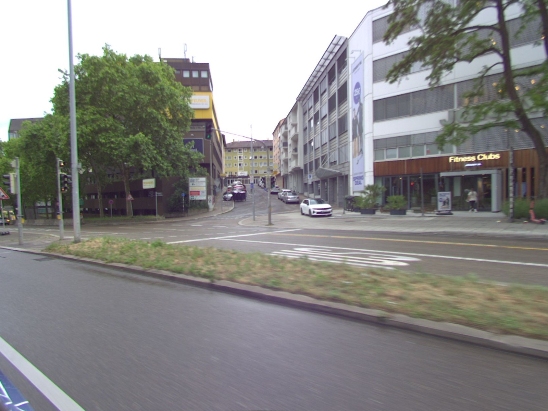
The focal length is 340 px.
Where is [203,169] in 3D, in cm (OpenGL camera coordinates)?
(-1125, 565, -5443)

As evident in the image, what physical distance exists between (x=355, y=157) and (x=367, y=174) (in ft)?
11.2

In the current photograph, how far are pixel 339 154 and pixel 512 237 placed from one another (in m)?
25.8

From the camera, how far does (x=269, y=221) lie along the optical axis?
27.6 meters

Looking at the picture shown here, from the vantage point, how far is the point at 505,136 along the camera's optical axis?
23.7 meters

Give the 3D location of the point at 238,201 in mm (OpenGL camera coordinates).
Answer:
(-5497, 674, -53346)

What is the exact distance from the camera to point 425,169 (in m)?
27.0

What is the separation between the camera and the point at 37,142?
36.0 meters

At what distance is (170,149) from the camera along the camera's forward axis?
39.8 metres

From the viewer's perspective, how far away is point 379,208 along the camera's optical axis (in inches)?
1071

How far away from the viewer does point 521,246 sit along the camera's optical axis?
35.7 feet

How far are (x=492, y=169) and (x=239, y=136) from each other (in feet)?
57.8

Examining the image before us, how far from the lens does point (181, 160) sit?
126 feet

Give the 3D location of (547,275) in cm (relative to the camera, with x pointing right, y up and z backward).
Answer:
(510, -127, -653)

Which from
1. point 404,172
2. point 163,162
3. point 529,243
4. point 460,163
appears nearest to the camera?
point 529,243

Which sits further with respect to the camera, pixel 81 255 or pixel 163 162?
pixel 163 162

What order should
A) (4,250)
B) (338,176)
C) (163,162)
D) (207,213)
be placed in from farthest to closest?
(207,213), (338,176), (163,162), (4,250)

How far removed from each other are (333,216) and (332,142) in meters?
15.1

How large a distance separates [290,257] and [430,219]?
14.7 metres

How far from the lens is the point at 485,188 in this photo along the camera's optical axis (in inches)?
1014

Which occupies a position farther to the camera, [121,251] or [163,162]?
[163,162]

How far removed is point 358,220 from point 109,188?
45.5 meters
